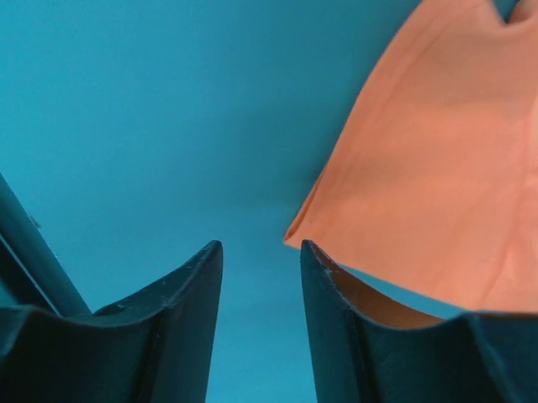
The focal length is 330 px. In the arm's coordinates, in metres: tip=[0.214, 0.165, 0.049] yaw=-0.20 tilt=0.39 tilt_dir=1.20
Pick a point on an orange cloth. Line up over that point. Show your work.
Orange cloth: at (421, 201)
Going straight down, the gripper lands at: (256, 206)
Gap right in the picture ~ 0.092 m
Gap up in the picture ~ 0.003 m
Picture right, in the arm's axes = (cos(yaw), sin(yaw)) = (cos(-0.20), sin(-0.20)) = (0.980, -0.199)
Picture up, in the arm's axes = (-sin(yaw), cos(yaw)) = (0.199, 0.980)
Move = gap right * picture right + gap up * picture up = 0.092 * (0.980, -0.199) + 0.003 * (0.199, 0.980) = (0.091, -0.015) m
Goal = tip + move = (0.214, 0.165) + (0.091, -0.015) = (0.305, 0.150) m
Distance to move = sqrt(0.091**2 + (-0.015)**2) = 0.092 m
Lined up before the move (within 0.02 m)? 0.092 >= 0.02, so no
